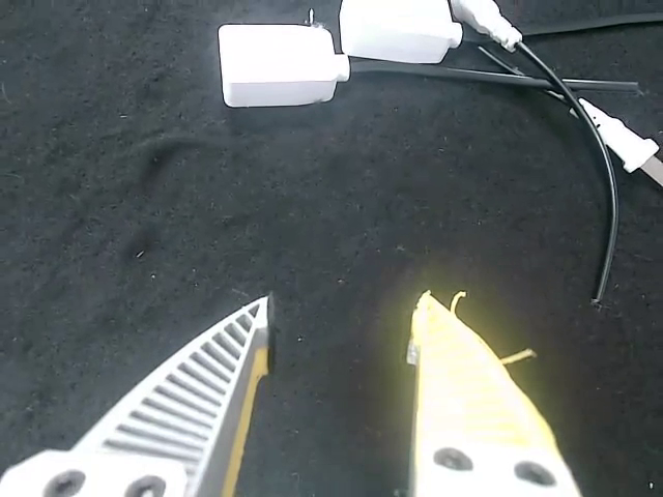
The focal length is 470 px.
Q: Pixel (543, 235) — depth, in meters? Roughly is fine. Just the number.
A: 0.20
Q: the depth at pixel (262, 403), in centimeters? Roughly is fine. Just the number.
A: 17
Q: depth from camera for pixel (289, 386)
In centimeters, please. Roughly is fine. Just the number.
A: 18
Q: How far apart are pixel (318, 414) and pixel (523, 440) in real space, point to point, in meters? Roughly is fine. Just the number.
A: 0.10
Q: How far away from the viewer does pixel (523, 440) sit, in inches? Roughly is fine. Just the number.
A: 3
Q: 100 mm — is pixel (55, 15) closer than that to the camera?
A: No.
